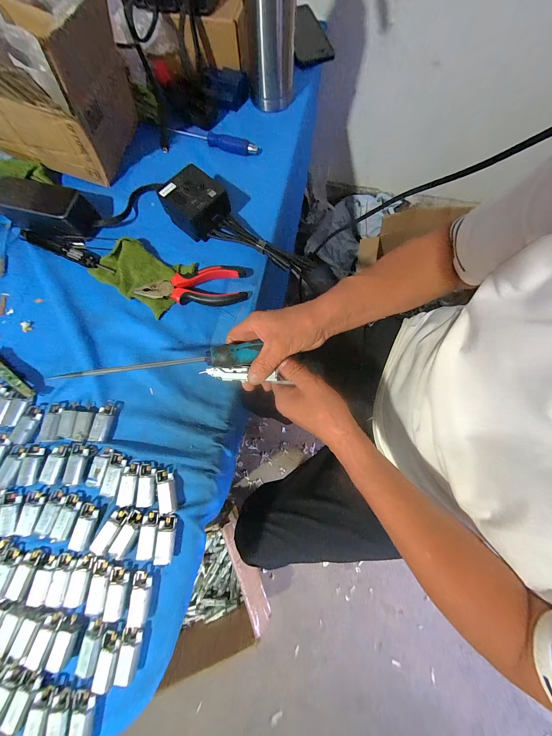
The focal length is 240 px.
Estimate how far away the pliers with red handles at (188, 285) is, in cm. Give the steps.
Endpoints: (134, 290), (248, 297)
True size ~ 16.6 cm
Size in pixels = sqrt((248 - 134)**2 + (297 - 290)**2) = 114 px
Depth = focal length * true size / size in pixels = 240 * 16.6 / 114 = 34.9 cm
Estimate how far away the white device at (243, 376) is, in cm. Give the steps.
Endpoints: (202, 372), (280, 376)
True size ~ 9.8 cm
Size in pixels = sqrt((280 - 202)**2 + (376 - 372)**2) = 78 px
Depth = focal length * true size / size in pixels = 240 * 9.8 / 78 = 30.2 cm
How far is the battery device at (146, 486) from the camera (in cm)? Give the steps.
Endpoints: (147, 464), (144, 508)
True size ~ 5.4 cm
Size in pixels = sqrt((147 - 144)**2 + (508 - 464)**2) = 44 px
Depth = focal length * true size / size in pixels = 240 * 5.4 / 44 = 29.5 cm
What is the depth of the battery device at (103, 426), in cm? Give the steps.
Endpoints: (109, 404), (97, 443)
True size ~ 5.2 cm
Size in pixels = sqrt((109 - 97)**2 + (443 - 404)**2) = 41 px
Depth = focal length * true size / size in pixels = 240 * 5.2 / 41 = 30.4 cm
